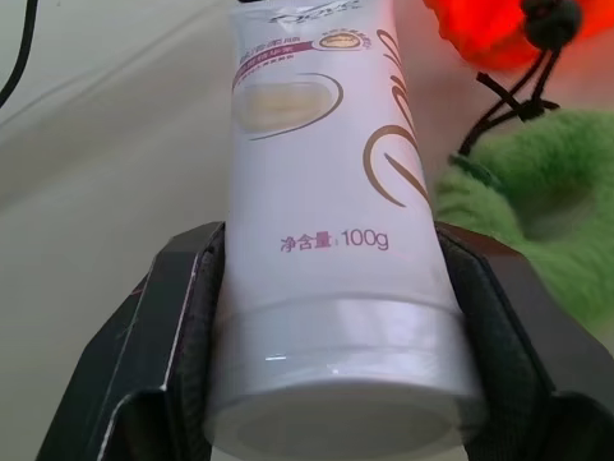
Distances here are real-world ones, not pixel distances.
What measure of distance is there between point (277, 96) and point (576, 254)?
0.273 feet

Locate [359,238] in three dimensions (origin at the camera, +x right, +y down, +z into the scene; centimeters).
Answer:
(0.8, 0.1, 7.7)

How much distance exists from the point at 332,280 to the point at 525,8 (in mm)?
135

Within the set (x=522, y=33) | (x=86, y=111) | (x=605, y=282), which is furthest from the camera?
(x=86, y=111)

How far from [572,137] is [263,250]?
0.112 metres

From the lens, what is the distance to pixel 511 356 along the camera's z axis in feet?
0.207

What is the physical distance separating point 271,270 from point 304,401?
0.020m

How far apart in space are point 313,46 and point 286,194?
5.3cm

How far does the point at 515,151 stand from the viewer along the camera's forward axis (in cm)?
15.1

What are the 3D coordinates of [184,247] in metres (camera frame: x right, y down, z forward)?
(-0.020, 0.003, 0.081)

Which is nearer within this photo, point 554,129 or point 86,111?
point 554,129

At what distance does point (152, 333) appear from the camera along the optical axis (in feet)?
0.208

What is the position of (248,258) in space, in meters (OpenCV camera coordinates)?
(-0.009, 0.004, 0.079)

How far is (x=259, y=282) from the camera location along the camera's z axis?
0.245ft

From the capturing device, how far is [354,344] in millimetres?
66

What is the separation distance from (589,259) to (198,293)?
10.0cm

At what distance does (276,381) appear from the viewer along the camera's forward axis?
6.4 cm

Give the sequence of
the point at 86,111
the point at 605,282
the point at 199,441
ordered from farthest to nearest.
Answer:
the point at 86,111, the point at 605,282, the point at 199,441

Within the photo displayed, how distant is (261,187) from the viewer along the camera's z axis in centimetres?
9.1

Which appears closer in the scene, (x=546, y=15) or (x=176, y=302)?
(x=176, y=302)

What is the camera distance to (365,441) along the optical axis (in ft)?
0.251

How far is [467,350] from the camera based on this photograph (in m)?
0.071

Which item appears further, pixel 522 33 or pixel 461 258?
pixel 522 33
